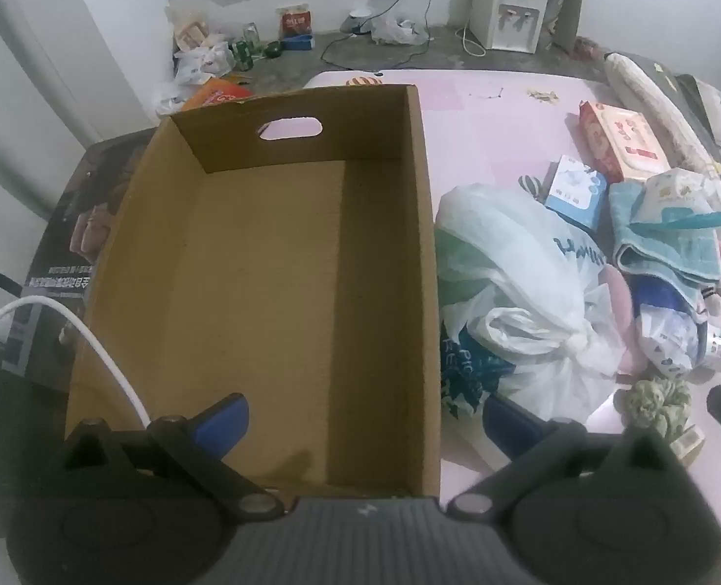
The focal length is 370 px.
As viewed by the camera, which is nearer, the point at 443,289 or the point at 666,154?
the point at 443,289

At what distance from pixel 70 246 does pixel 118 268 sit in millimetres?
309

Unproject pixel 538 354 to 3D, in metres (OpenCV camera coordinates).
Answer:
(0.121, 0.041, 0.232)

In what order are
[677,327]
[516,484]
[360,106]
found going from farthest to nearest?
[360,106] → [677,327] → [516,484]

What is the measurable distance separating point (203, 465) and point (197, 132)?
0.40 m

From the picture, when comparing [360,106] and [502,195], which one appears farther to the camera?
[360,106]

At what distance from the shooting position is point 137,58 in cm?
116.8

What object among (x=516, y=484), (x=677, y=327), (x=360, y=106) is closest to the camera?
(x=516, y=484)

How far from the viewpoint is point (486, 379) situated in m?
0.24

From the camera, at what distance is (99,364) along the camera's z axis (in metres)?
0.26

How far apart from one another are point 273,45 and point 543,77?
56.33 inches

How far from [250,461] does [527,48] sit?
1.93 metres

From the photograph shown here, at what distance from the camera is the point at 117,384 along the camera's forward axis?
27.2 centimetres

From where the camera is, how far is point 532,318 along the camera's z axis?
0.751ft

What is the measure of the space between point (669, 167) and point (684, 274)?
0.21 metres

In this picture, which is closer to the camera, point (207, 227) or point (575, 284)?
point (575, 284)

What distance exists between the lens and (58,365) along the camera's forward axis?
0.38m

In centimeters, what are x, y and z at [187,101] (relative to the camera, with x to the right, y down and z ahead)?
(-68.0, -76.5, 122.5)

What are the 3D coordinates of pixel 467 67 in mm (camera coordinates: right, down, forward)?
(443, -965, 1333)

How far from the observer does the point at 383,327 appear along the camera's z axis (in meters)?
0.34

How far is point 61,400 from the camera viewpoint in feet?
1.16

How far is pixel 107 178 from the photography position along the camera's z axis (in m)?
0.53

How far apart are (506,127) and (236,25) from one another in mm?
1677
